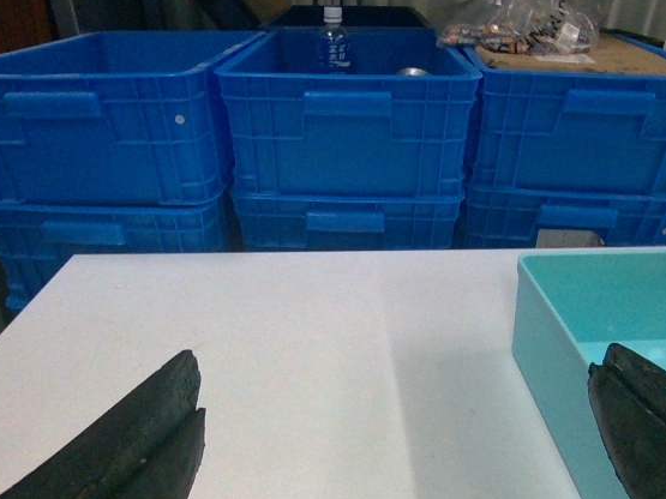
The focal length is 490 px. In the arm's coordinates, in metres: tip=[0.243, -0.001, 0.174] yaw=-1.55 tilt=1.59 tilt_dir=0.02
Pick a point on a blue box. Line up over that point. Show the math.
Blue box: pixel (546, 344)
Where the gripper would land: below the picture
Offset right in the picture ≈ 0.133 m
Offset up in the picture ≈ 0.204 m
Picture right, in the arm's axes = (cos(yaw), sin(yaw)) = (cos(-1.55), sin(-1.55)) = (0.021, -1.000)
Picture up, in the arm's axes = (-sin(yaw), cos(yaw)) = (1.000, 0.021)
Move = offset right × picture right + offset up × picture up = 0.133 × (0.021, -1.000) + 0.204 × (1.000, 0.021) = (0.207, -0.129) m
Target = tip + move = (0.243, -0.001) + (0.207, -0.129) = (0.450, -0.130) m
Distance to move = √(0.207² + (-0.129)²) = 0.244 m
Already lined up (within 0.02 m)? 0.244 ≥ 0.02, so no
